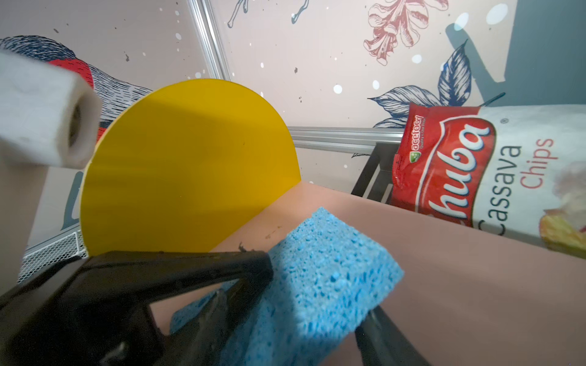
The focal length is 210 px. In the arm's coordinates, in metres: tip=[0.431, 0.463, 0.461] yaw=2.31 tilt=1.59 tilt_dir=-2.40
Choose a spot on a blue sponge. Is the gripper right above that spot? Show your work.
Blue sponge: pixel (338, 273)
Where the gripper would land: (290, 300)
Error right in the image ≈ 0.024 m
Error up in the image ≈ 0.003 m
Image right, in the arm's axes = (cos(yaw), sin(yaw)) = (cos(2.31), sin(2.31)) = (-0.674, 0.739)
Image up, in the arm's axes = (-sin(yaw), cos(yaw)) = (-0.739, -0.674)
Move = error right × image right + error up × image up = 0.024 × (-0.674, 0.739) + 0.003 × (-0.739, -0.674) = (-0.018, 0.016) m
Target = tip + move = (0.431, 0.463) + (-0.018, 0.016) = (0.413, 0.479) m
Length of the move = √((-0.018)² + 0.016²) = 0.024 m
Lined up (within 0.02 m)? 0.024 ≥ 0.02, so no
